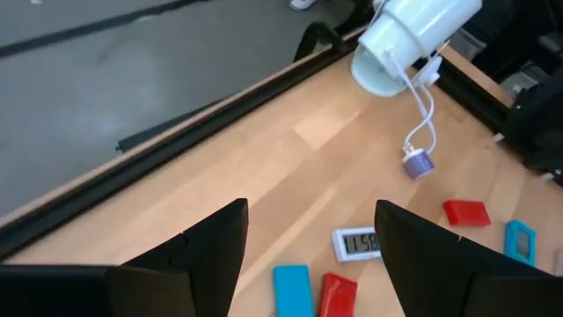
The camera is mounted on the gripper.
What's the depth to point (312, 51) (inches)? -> Roughly 21.1 inches.
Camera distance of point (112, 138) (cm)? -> Estimated at 122.1 centimeters.
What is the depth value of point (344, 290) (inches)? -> Maybe 11.6 inches.
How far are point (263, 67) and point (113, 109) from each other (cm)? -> It's about 85.2 centimeters.
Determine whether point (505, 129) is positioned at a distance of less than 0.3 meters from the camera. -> Nope
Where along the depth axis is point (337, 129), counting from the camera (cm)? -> 43.0 centimeters, roughly.
